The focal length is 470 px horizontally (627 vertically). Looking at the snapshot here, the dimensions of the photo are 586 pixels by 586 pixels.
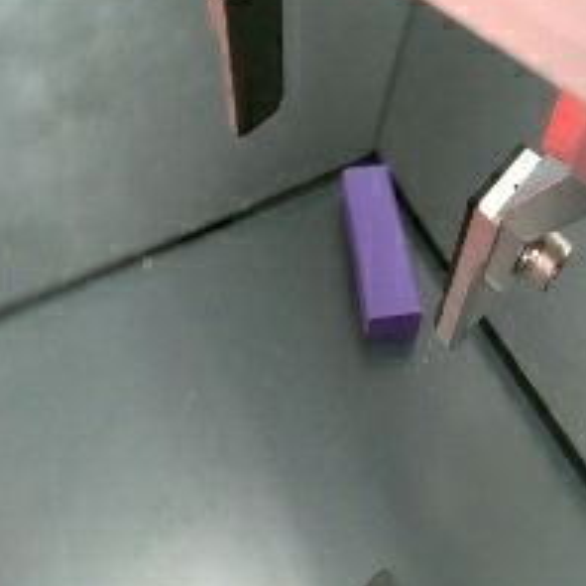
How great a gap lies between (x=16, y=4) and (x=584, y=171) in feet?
1.027

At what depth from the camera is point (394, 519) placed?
0.766 ft

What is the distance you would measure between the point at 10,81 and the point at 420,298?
0.888 ft

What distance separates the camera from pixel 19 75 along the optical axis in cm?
28.6

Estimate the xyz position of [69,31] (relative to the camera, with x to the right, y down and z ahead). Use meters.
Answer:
(-0.136, -0.120, 0.290)

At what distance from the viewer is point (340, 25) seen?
0.336 metres

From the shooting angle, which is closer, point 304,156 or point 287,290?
point 287,290

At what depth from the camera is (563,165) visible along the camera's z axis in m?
0.094

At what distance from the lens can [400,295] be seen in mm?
275

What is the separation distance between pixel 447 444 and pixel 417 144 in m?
0.162

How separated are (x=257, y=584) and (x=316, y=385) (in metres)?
0.087

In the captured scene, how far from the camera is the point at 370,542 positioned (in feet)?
0.749

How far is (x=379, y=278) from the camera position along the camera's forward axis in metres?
0.282

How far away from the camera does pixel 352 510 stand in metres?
0.237

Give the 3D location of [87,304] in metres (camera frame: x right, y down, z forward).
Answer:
(-0.131, 0.006, 0.305)

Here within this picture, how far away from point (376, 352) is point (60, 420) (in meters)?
0.183

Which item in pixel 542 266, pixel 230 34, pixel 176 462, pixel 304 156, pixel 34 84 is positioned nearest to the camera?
pixel 542 266

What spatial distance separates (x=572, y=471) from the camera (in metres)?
0.241

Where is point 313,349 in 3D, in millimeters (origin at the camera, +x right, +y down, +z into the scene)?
(13, 26, 283)

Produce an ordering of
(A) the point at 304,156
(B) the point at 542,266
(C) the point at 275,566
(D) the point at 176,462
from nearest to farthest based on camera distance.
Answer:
(B) the point at 542,266
(C) the point at 275,566
(D) the point at 176,462
(A) the point at 304,156

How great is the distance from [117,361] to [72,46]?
0.486 ft

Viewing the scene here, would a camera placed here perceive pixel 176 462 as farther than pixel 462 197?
No

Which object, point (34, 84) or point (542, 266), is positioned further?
point (34, 84)
